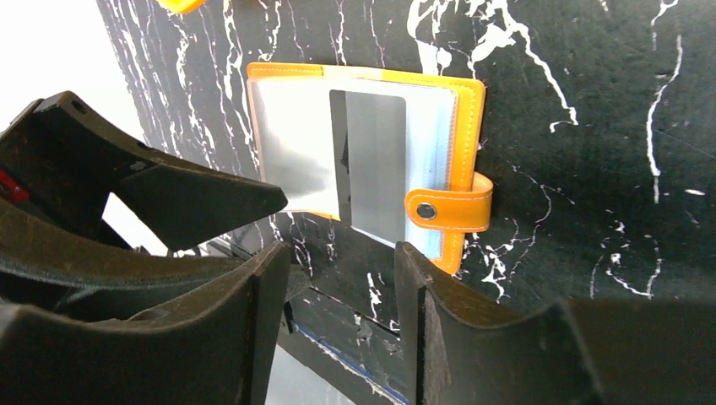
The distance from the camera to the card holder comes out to 8in.
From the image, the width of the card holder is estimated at 4in.
